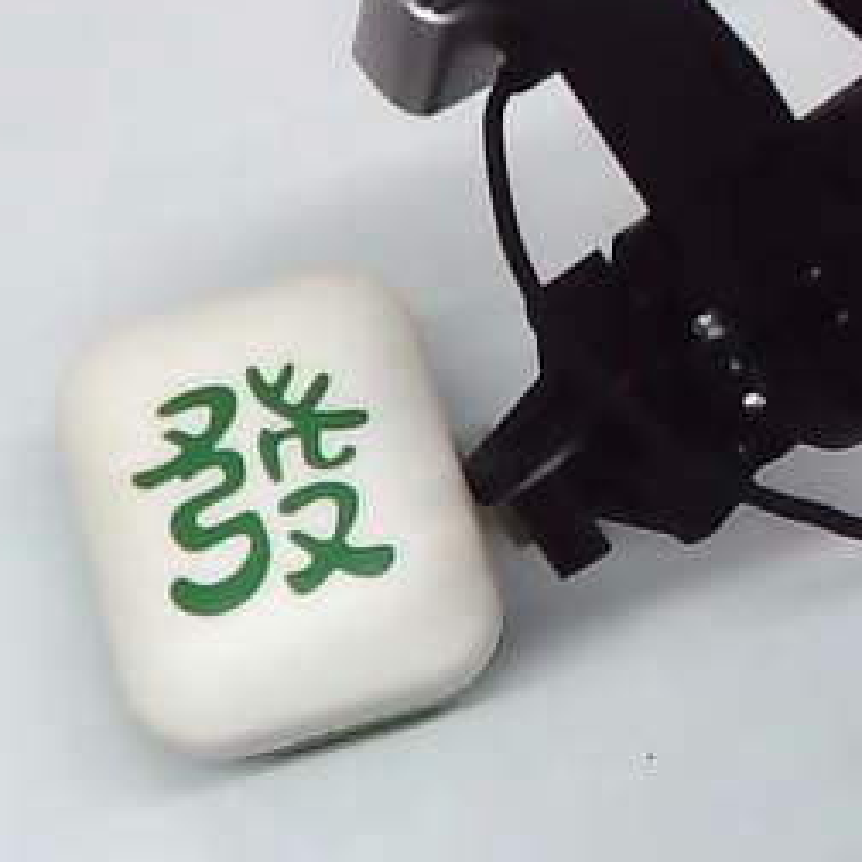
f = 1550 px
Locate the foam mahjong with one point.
x=285, y=525

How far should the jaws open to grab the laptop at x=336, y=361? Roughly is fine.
I'd need a view that shows the laptop, and this one doesn't.

